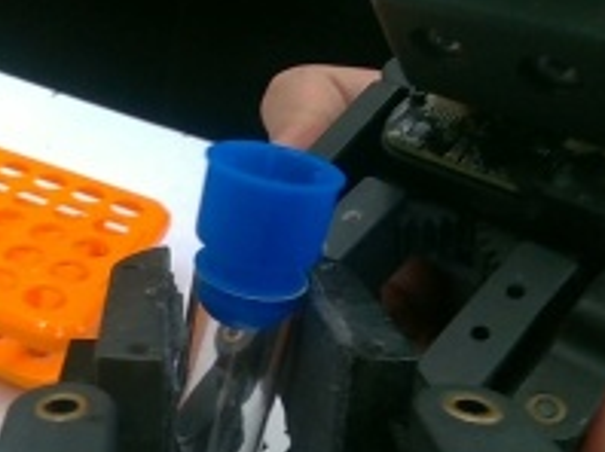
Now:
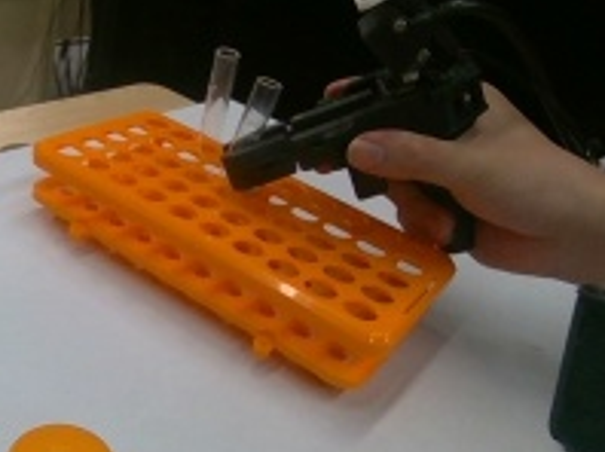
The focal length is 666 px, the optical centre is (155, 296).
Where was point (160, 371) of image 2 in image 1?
out of view
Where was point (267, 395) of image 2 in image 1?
out of view
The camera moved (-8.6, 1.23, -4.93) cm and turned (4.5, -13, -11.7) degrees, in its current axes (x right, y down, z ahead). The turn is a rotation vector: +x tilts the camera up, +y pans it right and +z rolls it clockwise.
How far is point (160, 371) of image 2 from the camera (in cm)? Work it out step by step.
Same point in image 1: out of view, so can't triangulate
Depth ~ 34.1 cm
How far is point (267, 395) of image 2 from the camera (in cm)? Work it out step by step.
Same point in image 1: out of view, so can't triangulate
Depth ~ 34.0 cm
